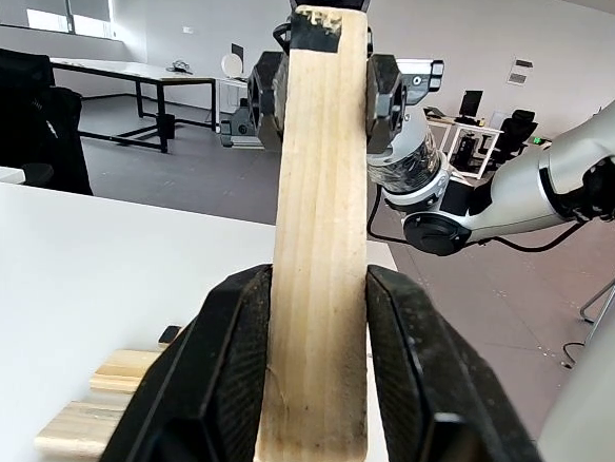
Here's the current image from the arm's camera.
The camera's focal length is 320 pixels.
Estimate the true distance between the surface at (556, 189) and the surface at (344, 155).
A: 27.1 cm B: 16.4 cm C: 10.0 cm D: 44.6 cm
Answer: A
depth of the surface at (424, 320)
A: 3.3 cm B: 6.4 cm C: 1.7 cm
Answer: B
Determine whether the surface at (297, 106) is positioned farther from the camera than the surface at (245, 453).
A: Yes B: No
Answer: A
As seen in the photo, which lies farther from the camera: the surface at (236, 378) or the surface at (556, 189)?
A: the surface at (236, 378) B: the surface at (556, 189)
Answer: B
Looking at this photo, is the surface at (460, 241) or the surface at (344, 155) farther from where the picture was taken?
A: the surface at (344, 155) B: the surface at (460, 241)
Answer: B
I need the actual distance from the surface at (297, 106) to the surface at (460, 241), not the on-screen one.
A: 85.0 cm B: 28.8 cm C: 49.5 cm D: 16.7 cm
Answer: B
